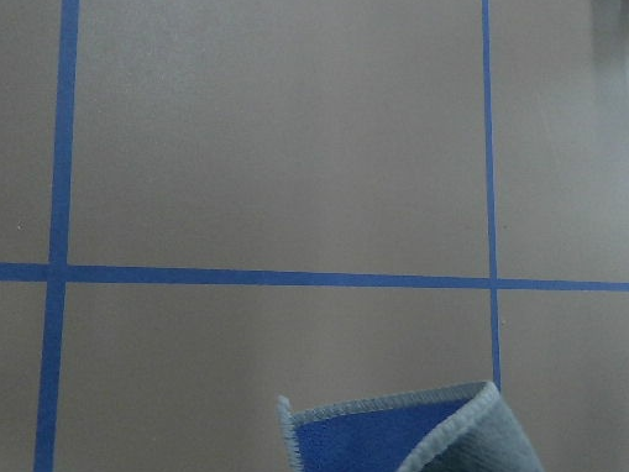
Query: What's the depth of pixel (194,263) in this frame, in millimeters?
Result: 384 millimeters
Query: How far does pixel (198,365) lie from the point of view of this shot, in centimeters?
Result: 38.0 centimeters
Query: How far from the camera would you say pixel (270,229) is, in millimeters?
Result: 419 millimeters
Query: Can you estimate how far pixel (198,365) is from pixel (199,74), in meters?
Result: 0.197 meters
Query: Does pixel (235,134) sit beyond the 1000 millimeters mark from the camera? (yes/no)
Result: No
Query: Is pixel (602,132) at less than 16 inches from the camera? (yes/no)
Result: No
